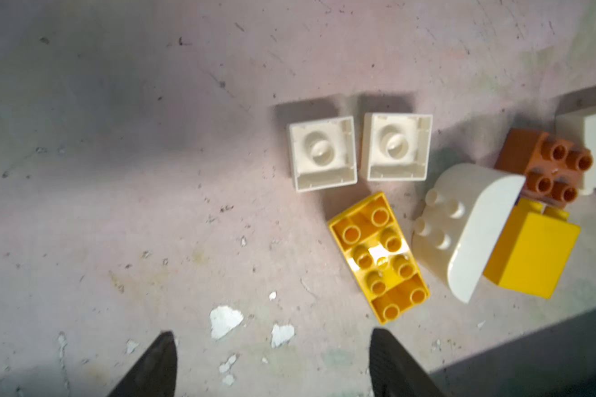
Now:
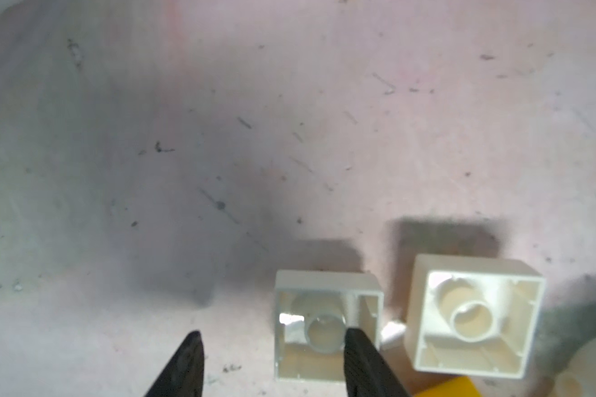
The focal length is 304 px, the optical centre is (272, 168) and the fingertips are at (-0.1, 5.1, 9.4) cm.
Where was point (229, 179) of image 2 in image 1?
[229, 66]
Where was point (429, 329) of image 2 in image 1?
[374, 158]
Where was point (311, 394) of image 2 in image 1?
[281, 224]
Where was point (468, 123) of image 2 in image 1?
[372, 34]
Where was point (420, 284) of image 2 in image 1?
[367, 130]
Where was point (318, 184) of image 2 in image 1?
[286, 70]
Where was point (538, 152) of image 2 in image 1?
[409, 53]
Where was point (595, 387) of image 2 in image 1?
[443, 191]
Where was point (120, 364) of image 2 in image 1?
[142, 212]
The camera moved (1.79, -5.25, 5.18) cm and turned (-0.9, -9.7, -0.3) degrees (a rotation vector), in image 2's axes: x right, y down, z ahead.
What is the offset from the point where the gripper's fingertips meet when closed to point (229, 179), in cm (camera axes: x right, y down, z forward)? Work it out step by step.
Match in image 1: (229, 66)
Lens distortion: small, but non-square pixels can throw off triangulation
Depth ≈ 9.8 cm
Right of the camera = (x - centre x) * depth / focal length = (229 - 272) * 9.8 / 304 = -1.4 cm
Down from the camera = (y - centre y) * depth / focal length = (179 - 168) * 9.8 / 304 = 0.4 cm
From the fingertips = (right, down, depth) - fingertips = (-1.4, 0.4, 9.8) - (-0.1, 5.1, 9.4) = (-1.3, -4.7, 0.4) cm
Would closing now pinch that exact spot? no
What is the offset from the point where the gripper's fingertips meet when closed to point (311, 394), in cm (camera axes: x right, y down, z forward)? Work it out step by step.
Match in image 1: (281, 224)
Lens distortion: small
Corrected for the turn = (281, 224) rotated by (0.9, 9.7, 0.3) degrees = (333, 220)
Parallax in y = 220 - 394 = -174 px
Pixels from centre = 220 - 168 = 52 px
Depth = (focal length * move down - pixels from centre * move ahead) / parallax = (304 * (-5.25) - 52 * 5.18) / (-174) = (-1596 - 269.36) / (-174) = -1865.36 / (-174) = 10.7 cm
Right of the camera ≈ 1.4 cm
Down from the camera ≈ 7.4 cm
From the fingertips = (right, down, depth) - fingertips = (1.4, 7.4, 10.7) - (-0.1, 5.1, 9.4) = (1.5, 2.3, 1.3) cm
Would closing now pinch that exact spot? no
